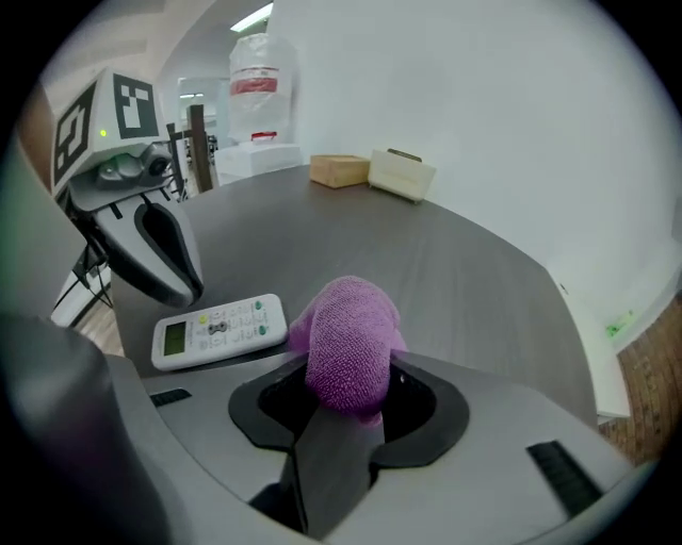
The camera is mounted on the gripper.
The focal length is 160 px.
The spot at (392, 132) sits 0.466 m from the camera.
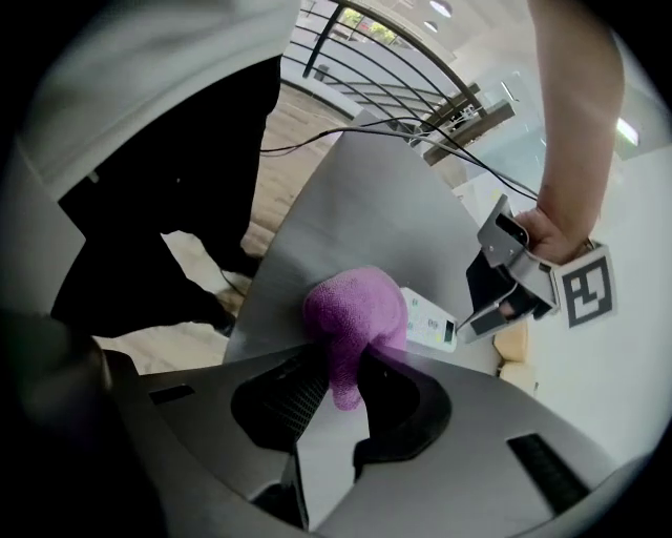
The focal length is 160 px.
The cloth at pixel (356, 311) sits 0.088 m from the camera.
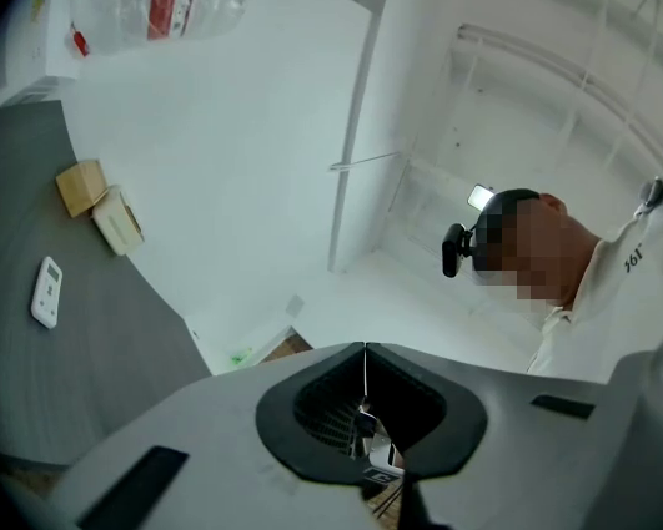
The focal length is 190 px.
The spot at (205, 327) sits 1.205 m from the camera.
